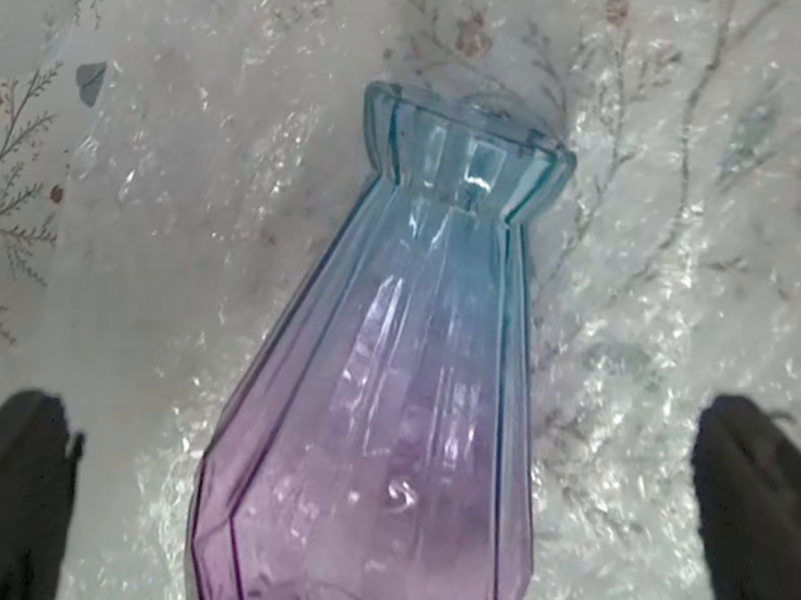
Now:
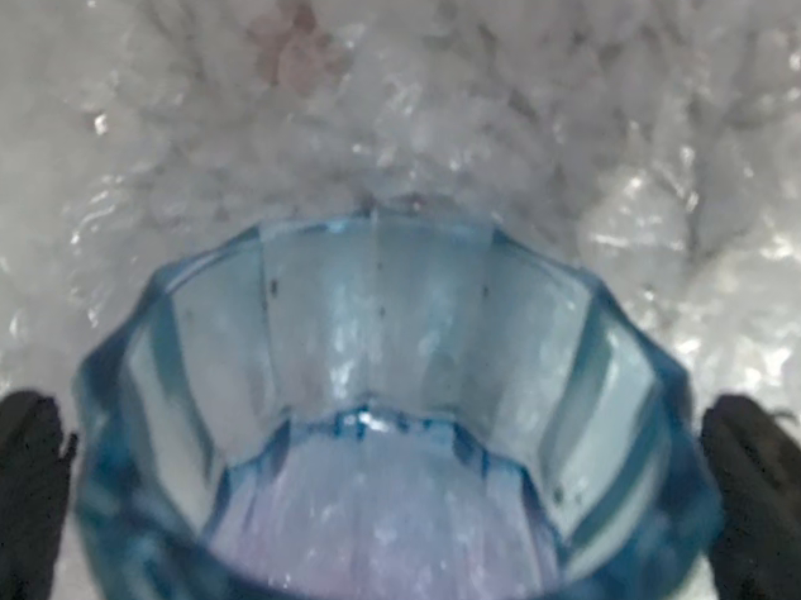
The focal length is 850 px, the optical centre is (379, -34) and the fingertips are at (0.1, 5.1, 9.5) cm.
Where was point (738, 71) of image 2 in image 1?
[638, 71]
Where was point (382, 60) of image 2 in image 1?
[503, 44]
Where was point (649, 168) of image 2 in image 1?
[598, 111]
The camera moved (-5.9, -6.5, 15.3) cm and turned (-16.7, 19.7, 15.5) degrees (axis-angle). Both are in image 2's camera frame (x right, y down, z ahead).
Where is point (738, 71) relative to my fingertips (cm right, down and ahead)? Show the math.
Match in image 1: (638, 71)
Lens distortion: small
Corrected for the turn = (638, 71) rotated by (16.7, -19.7, -15.5) degrees = (326, -209)
Shift in x = 326 - 738 = -412 px
Pixels from centre = 326 - 379 = -53 px
Depth = (focal length * move right - pixels from centre * move ahead) / shift = (850 * (-5.9) - (-53) * 15.3) / (-412) = (-5015 - (-810.9)) / (-412) = -4204.1 / (-412) = 10.2 cm
Right of the camera = (x - centre x) * depth / focal length = (738 - 379) * 10.2 / 850 = 4.3 cm
Down from the camera = (y - centre y) * depth / focal length = (71 - (-34)) * 10.2 / 850 = 1.3 cm
From the fingertips = (right, down, depth) - fingertips = (4.3, 1.3, 10.2) - (0.1, 5.1, 9.5) = (4.2, -3.8, 0.7) cm
Would closing now pinch that exact spot? no
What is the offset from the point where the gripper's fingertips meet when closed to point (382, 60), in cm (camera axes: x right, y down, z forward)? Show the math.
Match in image 1: (503, 44)
Lens distortion: small
Corrected for the turn = (503, 44) rotated by (16.7, -19.7, -15.5) degrees = (191, -203)
Shift in y = -203 - 60 = -263 px
Pixels from centre = -203 - (-34) = -169 px
Depth = (focal length * move down - pixels from centre * move ahead) / shift = (850 * (-6.5) - (-169) * 15.3) / (-263) = (-5525 - (-2585.7)) / (-263) = -2939.3 / (-263) = 11.2 cm
Right of the camera = (x - centre x) * depth / focal length = (382 - 379) * 11.2 / 850 = 0.0 cm
Down from the camera = (y - centre y) * depth / focal length = (60 - (-34)) * 11.2 / 850 = 1.2 cm
From the fingertips = (right, down, depth) - fingertips = (0.0, 1.2, 11.2) - (0.1, 5.1, 9.5) = (-0.1, -3.9, 1.7) cm
Would closing now pinch that exact spot? no
